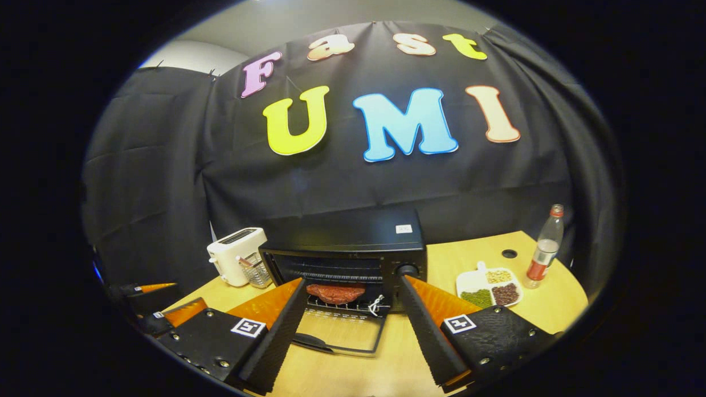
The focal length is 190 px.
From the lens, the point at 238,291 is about 0.442 m away.
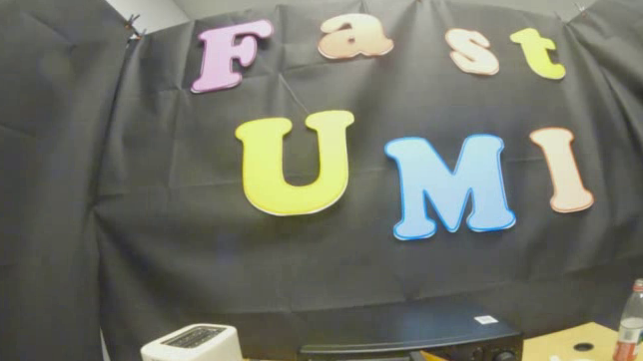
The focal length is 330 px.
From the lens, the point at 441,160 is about 0.889 m away.
